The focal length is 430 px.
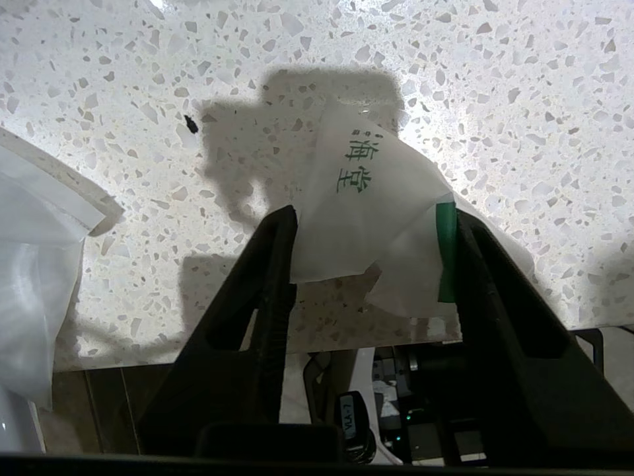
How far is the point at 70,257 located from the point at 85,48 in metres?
0.07

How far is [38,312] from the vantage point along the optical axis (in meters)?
0.15

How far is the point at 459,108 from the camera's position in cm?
14.0

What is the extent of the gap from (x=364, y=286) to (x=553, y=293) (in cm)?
6.9

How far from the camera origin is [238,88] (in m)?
0.14

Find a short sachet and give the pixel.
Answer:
(369, 218)

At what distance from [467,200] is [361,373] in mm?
757

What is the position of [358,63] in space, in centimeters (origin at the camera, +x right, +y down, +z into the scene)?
(1.4, -5.7, 14.0)

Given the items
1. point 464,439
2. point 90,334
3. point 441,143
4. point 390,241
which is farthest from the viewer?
point 464,439

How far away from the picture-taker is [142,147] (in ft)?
0.49

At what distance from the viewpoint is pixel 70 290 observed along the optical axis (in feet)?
0.51

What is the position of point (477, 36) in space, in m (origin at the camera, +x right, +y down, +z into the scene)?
(0.052, -0.065, 0.136)

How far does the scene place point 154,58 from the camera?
0.14 m

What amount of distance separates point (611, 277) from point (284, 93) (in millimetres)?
133

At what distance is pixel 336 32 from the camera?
13.9 cm

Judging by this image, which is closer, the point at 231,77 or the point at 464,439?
the point at 231,77

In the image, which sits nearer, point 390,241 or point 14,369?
point 390,241

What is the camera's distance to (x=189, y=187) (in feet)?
0.50
